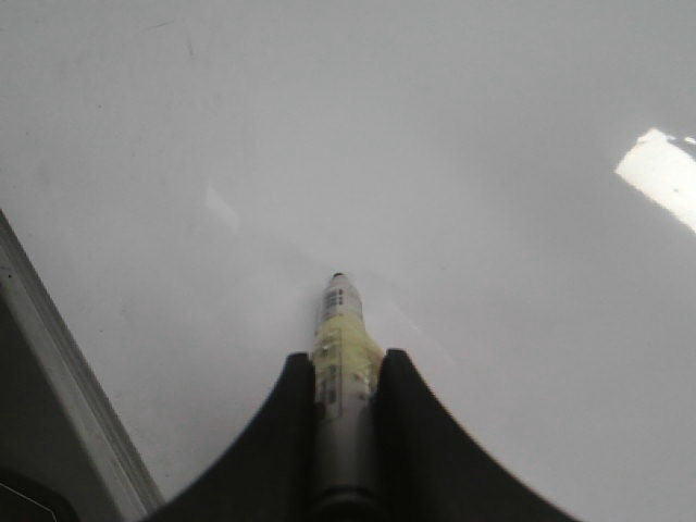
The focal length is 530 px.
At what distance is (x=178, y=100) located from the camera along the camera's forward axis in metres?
0.25

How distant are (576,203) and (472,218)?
0.121 feet

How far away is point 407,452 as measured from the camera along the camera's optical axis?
7.8cm

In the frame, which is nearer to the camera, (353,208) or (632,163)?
(632,163)

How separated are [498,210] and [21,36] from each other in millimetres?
262

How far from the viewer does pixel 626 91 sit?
0.19 metres

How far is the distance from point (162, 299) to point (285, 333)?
61mm

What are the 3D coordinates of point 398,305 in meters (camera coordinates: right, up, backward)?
(0.018, -0.022, -0.208)

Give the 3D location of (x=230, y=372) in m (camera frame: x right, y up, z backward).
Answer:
(-0.052, -0.052, -0.225)

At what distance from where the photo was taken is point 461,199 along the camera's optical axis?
20.4 cm

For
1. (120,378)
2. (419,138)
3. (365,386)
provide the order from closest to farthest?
(365,386) < (419,138) < (120,378)

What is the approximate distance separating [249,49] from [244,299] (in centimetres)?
11.2

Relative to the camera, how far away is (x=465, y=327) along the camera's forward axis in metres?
0.20

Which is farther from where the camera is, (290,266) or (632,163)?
(290,266)

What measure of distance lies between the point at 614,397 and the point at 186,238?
0.596 feet

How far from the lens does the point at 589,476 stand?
182 mm

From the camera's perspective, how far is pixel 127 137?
0.832ft

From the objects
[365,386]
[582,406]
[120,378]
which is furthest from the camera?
[120,378]

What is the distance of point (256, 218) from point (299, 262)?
0.094 ft

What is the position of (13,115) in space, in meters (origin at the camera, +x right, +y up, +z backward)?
(-0.174, 0.069, -0.276)

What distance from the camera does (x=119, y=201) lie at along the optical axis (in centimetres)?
25.1

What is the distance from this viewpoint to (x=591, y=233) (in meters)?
0.19
